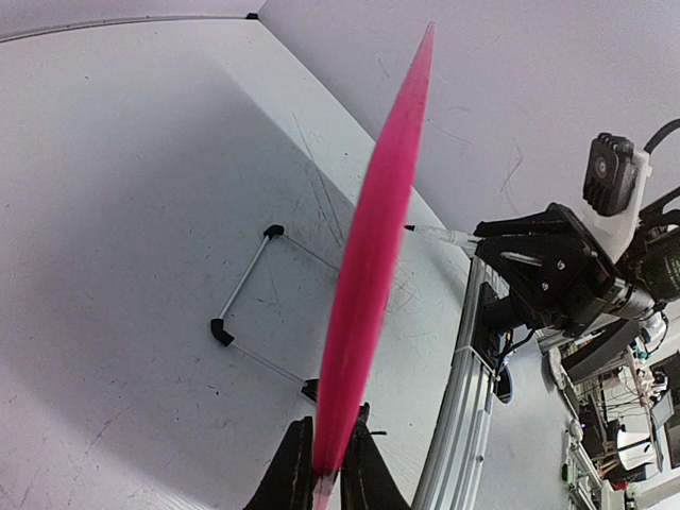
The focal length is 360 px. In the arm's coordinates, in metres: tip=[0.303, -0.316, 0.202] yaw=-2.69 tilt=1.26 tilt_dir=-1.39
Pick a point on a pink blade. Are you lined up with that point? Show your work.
Pink blade: pixel (372, 252)
Going straight down, the gripper lands at: (157, 459)
Gap right in the image ≈ -0.045 m (measured parallel to the ground, though from here the point appears right of the landing spot)
Gap up in the image ≈ 0.003 m
Image right, in the arm's axes = (cos(yaw), sin(yaw)) = (cos(-2.69), sin(-2.69)) = (-0.900, -0.436)
Image up, in the arm's axes = (-sin(yaw), cos(yaw)) = (0.436, -0.900)
Move = gap right · image right + gap up · image up = -0.045 · (-0.900, -0.436) + 0.003 · (0.436, -0.900) = (0.042, 0.017) m
Goal = tip + move = (0.303, -0.316) + (0.042, 0.017) = (0.345, -0.299) m
Length of the move = √(0.042² + 0.017²) = 0.045 m
Lined up (within 0.02 m)? 0.045 ≥ 0.02, so no
